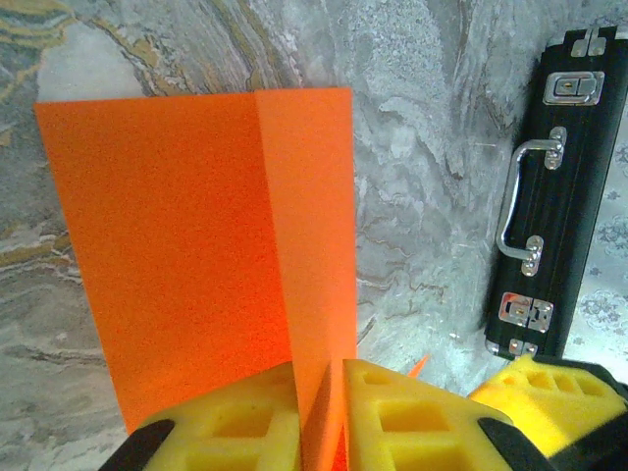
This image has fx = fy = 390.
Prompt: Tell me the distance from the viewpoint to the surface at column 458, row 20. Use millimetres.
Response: Estimated at 201 mm.

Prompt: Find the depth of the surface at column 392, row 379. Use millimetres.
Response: 78 mm or so.

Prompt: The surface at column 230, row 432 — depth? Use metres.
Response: 0.070 m or so.

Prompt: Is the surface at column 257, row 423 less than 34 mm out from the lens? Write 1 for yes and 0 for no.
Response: 0

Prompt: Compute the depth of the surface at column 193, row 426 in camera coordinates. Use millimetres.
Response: Approximately 62 mm.

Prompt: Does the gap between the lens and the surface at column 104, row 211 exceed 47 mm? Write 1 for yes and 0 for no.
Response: 1

